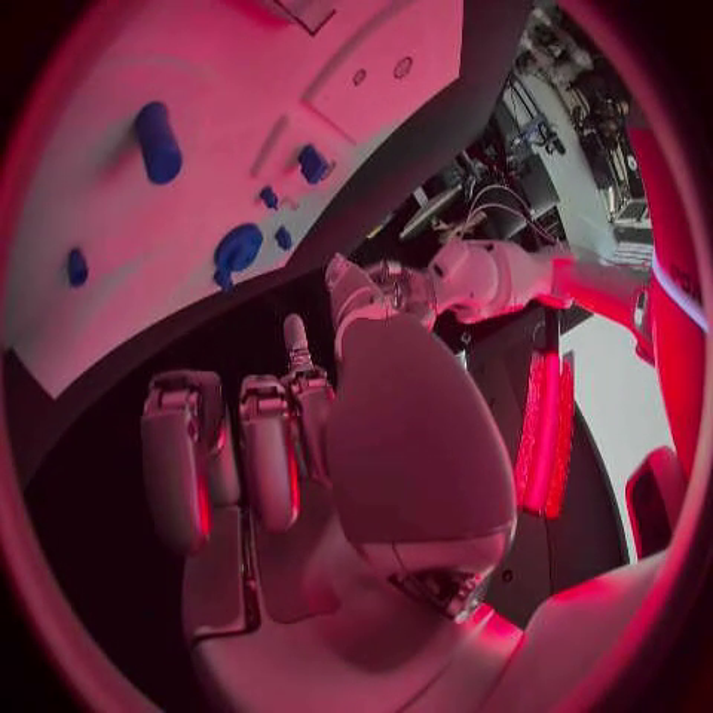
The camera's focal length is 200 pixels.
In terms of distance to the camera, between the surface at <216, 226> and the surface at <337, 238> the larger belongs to the surface at <337, 238>.
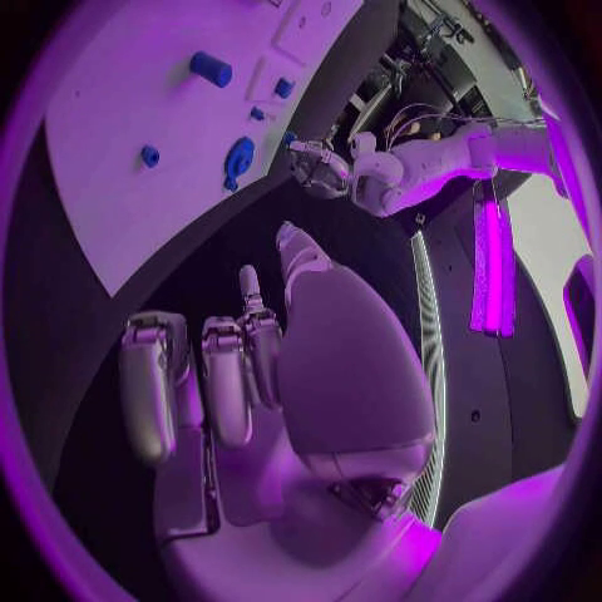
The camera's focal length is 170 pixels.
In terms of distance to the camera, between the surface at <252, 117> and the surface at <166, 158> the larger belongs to the surface at <252, 117>.
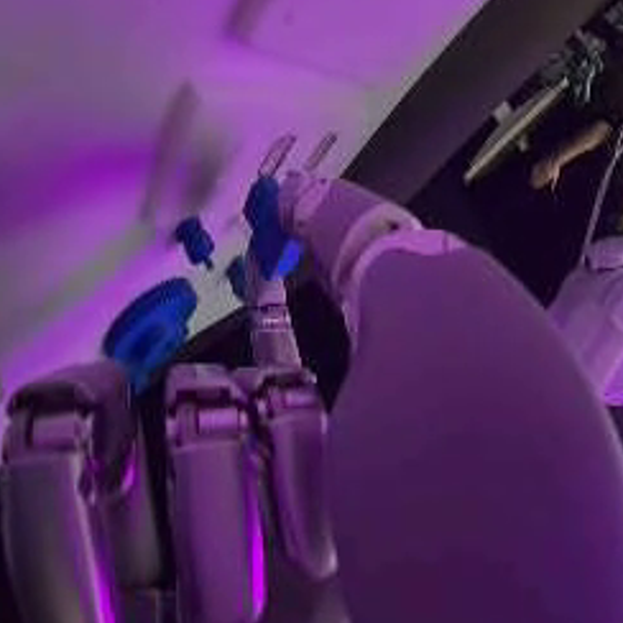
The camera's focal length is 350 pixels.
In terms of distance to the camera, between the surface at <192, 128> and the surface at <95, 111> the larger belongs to the surface at <192, 128>.
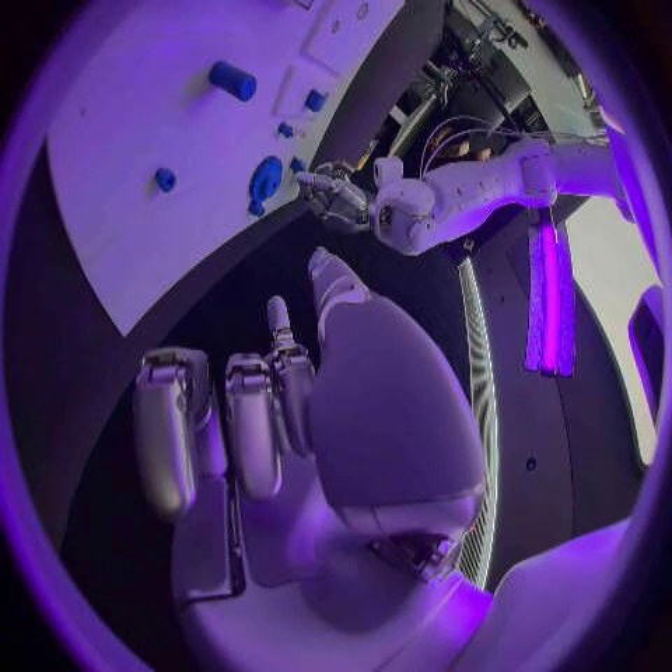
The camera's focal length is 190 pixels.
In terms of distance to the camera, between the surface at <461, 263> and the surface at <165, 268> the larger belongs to the surface at <461, 263>.
